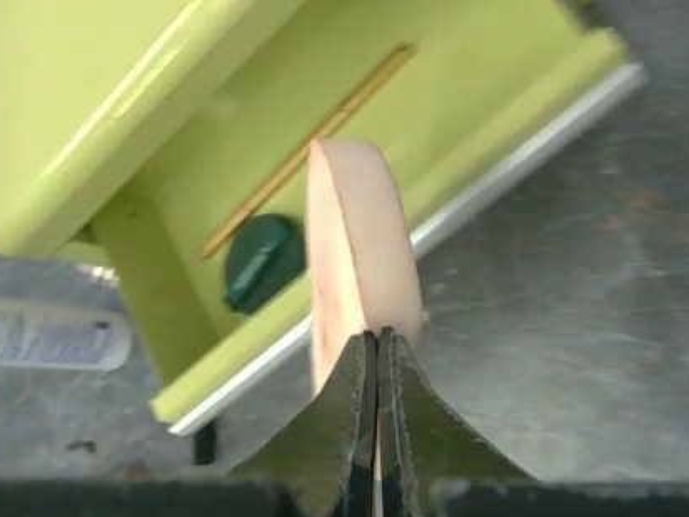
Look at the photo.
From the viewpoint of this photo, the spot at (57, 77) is 31.3 cm away.
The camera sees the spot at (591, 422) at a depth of 34.3 cm.
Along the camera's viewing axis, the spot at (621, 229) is 35.0 cm out.
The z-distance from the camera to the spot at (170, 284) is 37.9 cm.
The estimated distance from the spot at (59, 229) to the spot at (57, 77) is 6.9 cm.
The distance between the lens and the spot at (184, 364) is 34.8 cm.
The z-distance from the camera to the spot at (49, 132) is 31.5 cm.
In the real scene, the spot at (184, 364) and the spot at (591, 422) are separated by 19.9 cm, point to point.
